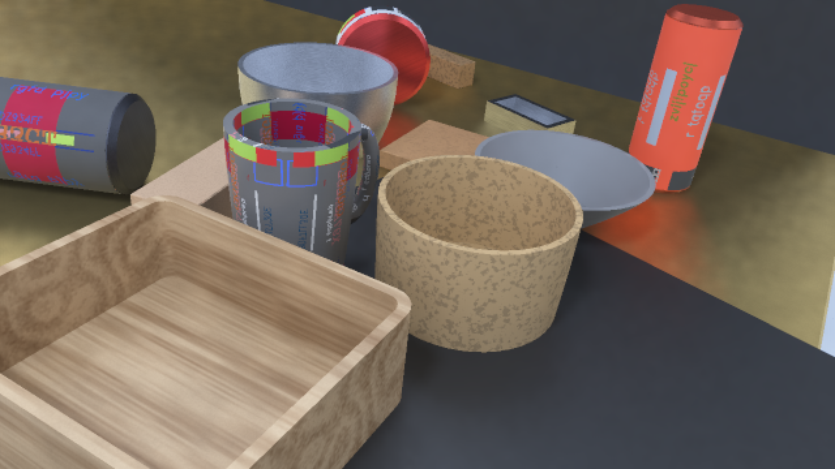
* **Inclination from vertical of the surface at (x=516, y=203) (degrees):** 2
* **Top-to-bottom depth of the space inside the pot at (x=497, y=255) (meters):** 0.06
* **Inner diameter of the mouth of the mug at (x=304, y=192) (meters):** 0.06
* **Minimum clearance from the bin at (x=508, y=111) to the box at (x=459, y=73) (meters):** 0.07
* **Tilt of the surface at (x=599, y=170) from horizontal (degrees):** 46
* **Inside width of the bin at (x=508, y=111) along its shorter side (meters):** 0.03
